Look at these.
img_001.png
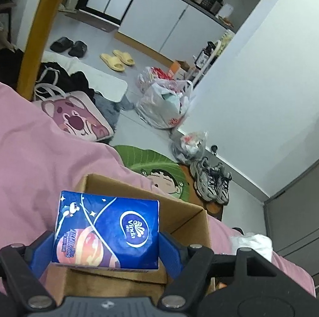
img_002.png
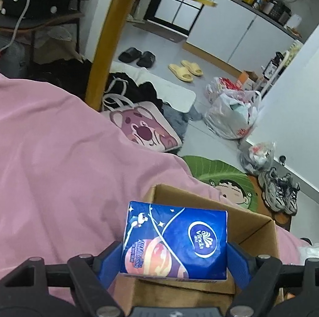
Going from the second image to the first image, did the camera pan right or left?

right

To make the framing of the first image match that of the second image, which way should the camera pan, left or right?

left

